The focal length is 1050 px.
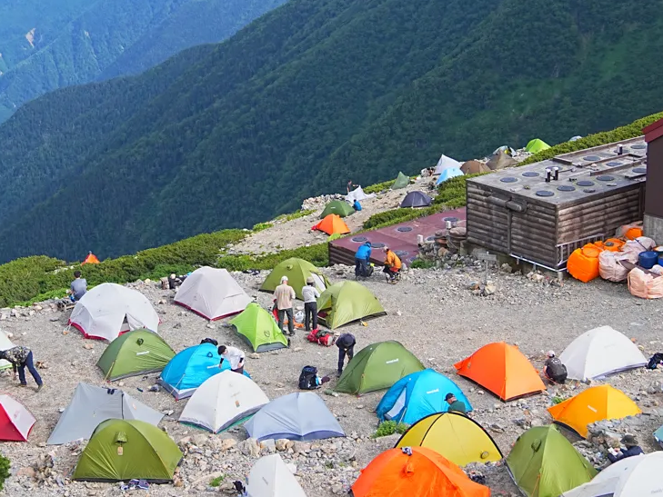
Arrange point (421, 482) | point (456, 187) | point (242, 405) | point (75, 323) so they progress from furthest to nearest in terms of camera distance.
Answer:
1. point (456, 187)
2. point (75, 323)
3. point (242, 405)
4. point (421, 482)

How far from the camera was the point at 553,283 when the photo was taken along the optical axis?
2986 centimetres

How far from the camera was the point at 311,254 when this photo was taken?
40.4 metres

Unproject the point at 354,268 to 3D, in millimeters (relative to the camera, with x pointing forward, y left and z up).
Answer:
(33930, -717, -641)

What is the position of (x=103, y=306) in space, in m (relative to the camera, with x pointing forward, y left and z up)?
(28.29, 6.17, -1.57)

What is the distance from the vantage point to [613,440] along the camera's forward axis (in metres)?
19.0

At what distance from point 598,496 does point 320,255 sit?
81.4 ft

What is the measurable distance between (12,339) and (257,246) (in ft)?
68.3

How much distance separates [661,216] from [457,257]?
6.52 m

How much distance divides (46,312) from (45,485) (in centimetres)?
1167

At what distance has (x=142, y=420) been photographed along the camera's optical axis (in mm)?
20953

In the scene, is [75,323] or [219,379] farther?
[75,323]

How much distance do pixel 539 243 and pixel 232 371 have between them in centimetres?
1130

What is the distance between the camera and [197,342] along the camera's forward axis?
91.2ft

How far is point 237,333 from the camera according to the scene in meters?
27.9

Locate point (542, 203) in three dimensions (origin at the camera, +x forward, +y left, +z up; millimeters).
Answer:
(29795, -5934, 1260)

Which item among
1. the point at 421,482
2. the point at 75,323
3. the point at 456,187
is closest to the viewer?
the point at 421,482

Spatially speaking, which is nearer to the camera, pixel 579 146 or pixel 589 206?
pixel 589 206

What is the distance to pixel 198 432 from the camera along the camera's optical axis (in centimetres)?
2163

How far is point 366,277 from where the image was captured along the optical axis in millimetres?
32131

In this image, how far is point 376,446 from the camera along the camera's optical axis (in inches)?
775

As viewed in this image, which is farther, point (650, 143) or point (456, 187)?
point (456, 187)

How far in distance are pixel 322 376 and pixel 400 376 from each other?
2332 millimetres
